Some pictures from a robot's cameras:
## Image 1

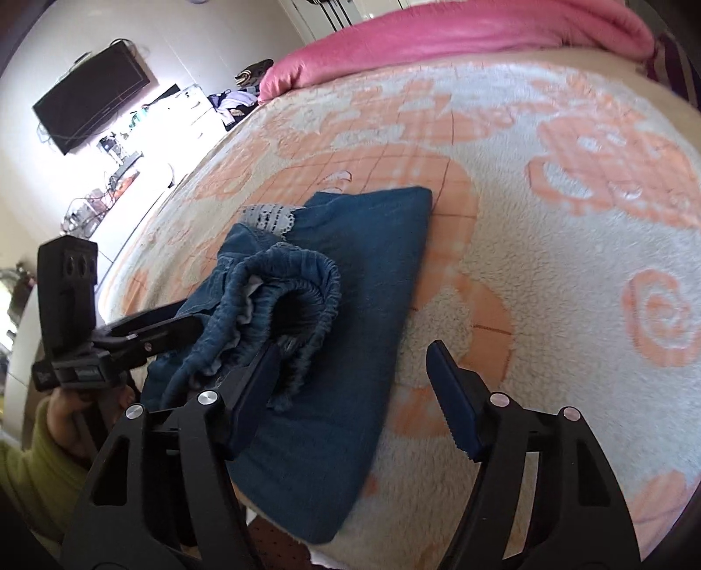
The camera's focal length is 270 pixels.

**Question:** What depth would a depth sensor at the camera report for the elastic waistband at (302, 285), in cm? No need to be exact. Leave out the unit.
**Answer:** 15

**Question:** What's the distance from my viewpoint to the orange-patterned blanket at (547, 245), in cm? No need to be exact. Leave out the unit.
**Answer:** 14

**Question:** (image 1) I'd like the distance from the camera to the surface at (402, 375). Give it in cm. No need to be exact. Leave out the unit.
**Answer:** 13

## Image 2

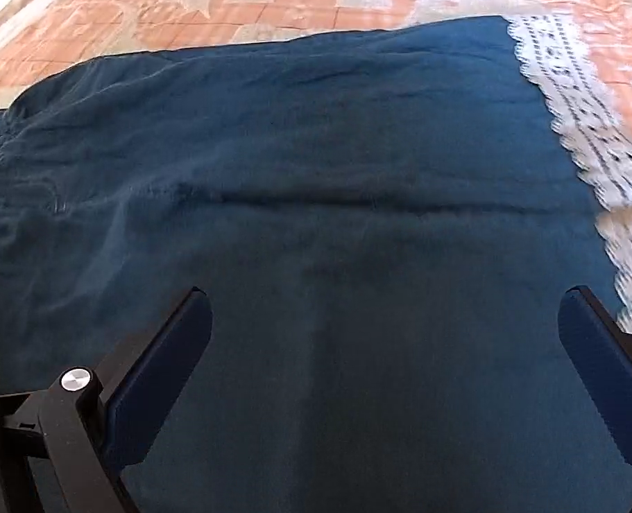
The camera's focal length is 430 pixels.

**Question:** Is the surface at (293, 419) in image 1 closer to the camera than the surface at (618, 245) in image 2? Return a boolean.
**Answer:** True

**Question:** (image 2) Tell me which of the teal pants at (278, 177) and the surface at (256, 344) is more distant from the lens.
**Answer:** teal pants at (278, 177)

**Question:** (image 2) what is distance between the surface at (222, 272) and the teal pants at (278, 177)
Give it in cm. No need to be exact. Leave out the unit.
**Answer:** 6

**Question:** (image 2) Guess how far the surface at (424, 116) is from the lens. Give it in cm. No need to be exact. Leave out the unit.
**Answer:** 25

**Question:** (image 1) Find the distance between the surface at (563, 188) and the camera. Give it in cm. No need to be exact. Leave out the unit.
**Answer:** 15

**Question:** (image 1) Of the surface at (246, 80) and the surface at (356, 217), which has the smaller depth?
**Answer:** surface at (356, 217)

